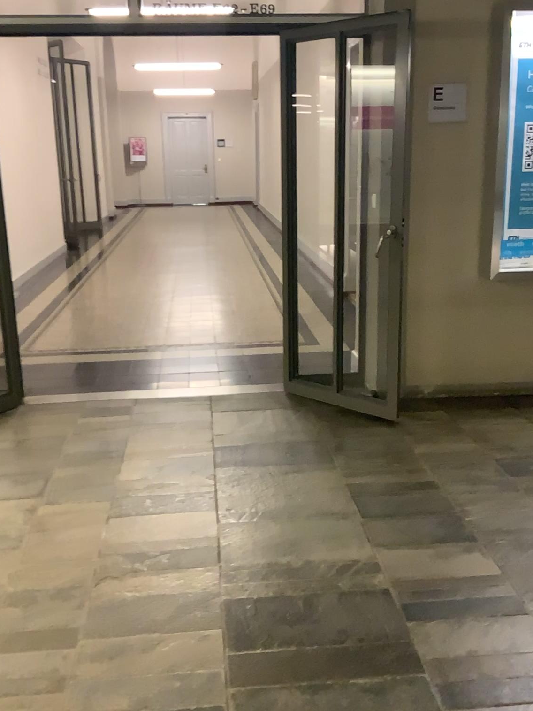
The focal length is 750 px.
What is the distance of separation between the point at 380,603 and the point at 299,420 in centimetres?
172

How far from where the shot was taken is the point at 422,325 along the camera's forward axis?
4.48 meters

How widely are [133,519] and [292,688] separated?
1175mm

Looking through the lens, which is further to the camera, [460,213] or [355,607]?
[460,213]

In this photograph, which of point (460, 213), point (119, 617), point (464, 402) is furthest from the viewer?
point (464, 402)

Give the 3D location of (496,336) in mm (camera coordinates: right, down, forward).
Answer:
(1384, -116, 4526)

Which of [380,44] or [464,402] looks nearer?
[380,44]

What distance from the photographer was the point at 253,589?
2643mm

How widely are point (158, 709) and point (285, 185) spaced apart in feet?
9.67

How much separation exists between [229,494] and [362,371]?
1.31 m

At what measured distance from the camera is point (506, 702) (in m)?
2.12

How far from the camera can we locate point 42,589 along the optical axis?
2.65 m

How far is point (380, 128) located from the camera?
3.78 meters

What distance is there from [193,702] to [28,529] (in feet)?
4.02

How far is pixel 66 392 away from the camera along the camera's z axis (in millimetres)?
4610

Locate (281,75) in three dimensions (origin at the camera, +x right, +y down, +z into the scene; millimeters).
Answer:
(84, -1540, 4088)

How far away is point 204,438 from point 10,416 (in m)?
1.16

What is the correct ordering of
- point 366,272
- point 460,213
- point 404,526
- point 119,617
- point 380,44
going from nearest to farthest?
1. point 119,617
2. point 404,526
3. point 380,44
4. point 366,272
5. point 460,213

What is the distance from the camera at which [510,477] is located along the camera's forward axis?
3.51m

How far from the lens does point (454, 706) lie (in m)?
2.10

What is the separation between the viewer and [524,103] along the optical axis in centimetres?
418

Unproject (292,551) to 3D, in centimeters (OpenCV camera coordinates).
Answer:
(10, 74, 289)
